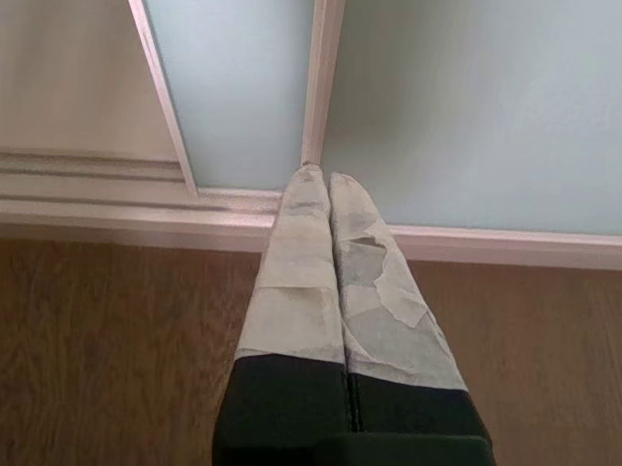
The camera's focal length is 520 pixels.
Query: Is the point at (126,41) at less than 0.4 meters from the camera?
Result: Nope
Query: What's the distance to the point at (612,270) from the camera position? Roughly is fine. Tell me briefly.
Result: 0.73 meters, roughly.
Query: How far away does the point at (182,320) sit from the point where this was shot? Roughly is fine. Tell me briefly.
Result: It's about 0.66 meters away.
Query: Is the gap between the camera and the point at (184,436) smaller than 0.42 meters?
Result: Nope
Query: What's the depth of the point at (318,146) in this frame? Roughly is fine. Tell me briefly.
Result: Roughly 0.49 meters from the viewpoint.
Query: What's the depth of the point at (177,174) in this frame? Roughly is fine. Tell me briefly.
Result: It's about 0.67 meters away.
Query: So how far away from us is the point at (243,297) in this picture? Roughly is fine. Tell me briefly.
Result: I'd estimate 0.68 meters.
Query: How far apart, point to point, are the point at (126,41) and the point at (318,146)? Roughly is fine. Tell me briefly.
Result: Around 0.43 meters, point to point.
